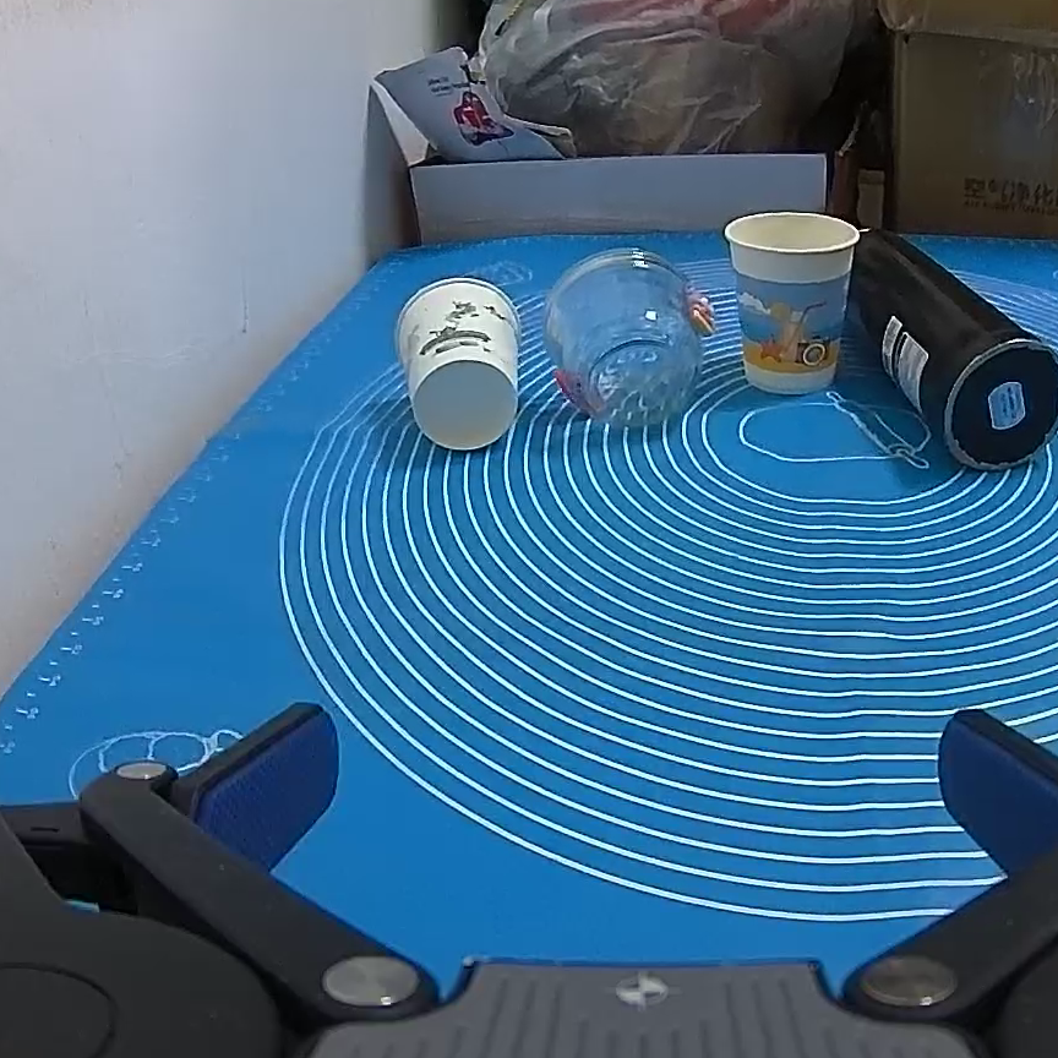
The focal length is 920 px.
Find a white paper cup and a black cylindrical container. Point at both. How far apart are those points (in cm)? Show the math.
White paper cup: at (459, 325), depth ≈ 43.9 cm
Black cylindrical container: at (977, 374), depth ≈ 38.1 cm
Offset in the image plane ≈ 23.9 cm
Depth offset = 43.9 − 38.1 = 5.8 cm
Distance = √(offset in the image plane² + depth offset²) = √(23.9² + 5.8²) = 24.6 cm
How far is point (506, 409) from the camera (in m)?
0.435
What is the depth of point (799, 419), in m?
0.456
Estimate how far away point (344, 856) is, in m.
0.248
